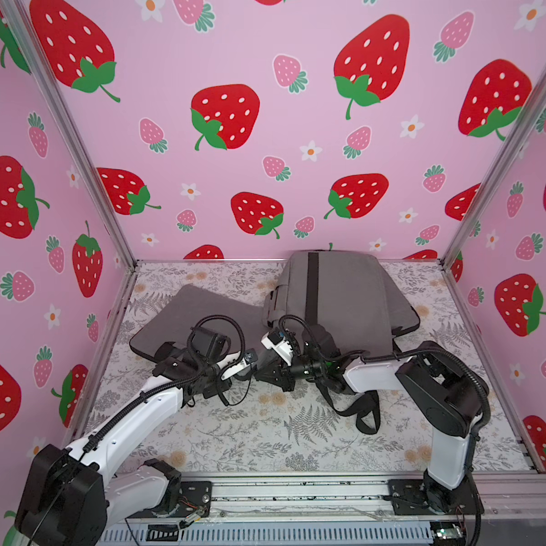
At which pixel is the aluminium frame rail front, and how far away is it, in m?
(351, 508), 0.744 m
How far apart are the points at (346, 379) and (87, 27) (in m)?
0.952
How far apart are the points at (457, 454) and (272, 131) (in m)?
0.861
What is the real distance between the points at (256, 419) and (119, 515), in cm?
40.1
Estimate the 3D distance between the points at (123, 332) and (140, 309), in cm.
9.9
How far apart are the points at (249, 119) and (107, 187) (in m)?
0.488
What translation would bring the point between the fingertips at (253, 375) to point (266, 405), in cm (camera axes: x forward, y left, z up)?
4.0, -3.2, -9.1
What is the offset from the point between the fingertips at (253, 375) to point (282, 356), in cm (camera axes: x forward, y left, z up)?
-5.5, -7.2, 6.0
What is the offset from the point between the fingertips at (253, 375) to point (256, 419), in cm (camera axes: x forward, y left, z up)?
1.9, -0.7, -12.0
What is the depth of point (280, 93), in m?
0.838
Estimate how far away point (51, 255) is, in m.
0.835
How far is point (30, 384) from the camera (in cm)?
76.9
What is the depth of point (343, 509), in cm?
74.3
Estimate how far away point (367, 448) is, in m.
0.832
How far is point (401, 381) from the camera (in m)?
0.533
